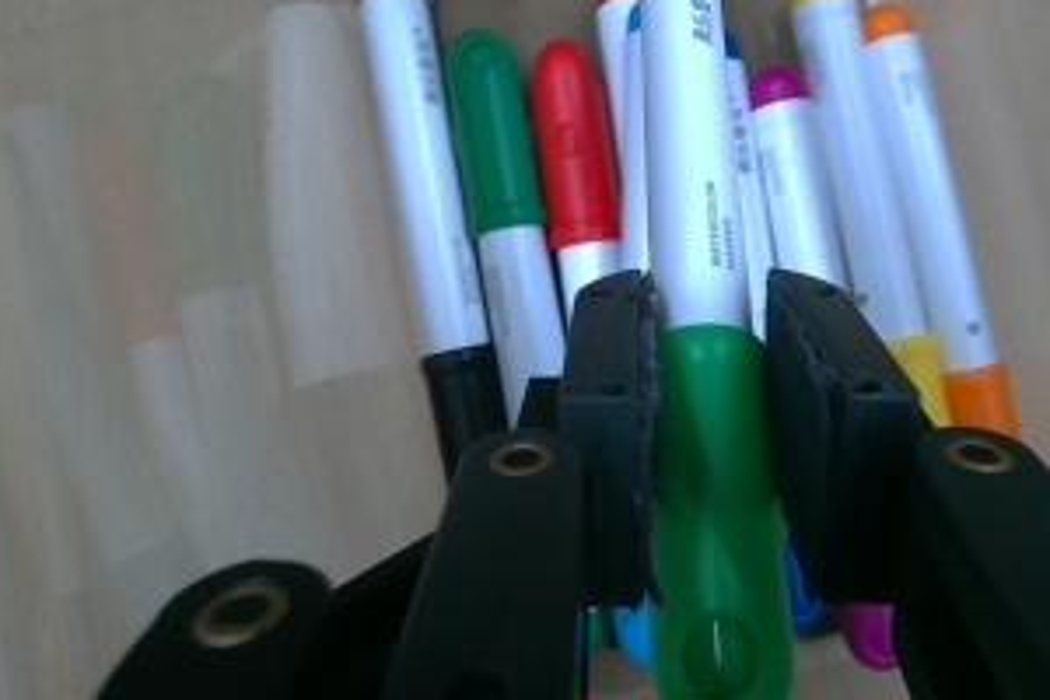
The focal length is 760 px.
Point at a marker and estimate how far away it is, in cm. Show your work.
Location: (491, 127)
Opposite edges: (471, 231), (544, 219)
Apparent size = √((544 - 471)² + (231 - 219)²) = 74 px
True size ≈ 1.6 cm
Distance = focal length · true size / apparent size = 760 · 1.6 / 74 = 16.4 cm
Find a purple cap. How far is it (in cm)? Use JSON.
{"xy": [782, 85], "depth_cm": 17.8}
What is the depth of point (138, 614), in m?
0.169
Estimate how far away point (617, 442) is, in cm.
7.5
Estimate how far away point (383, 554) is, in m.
0.175
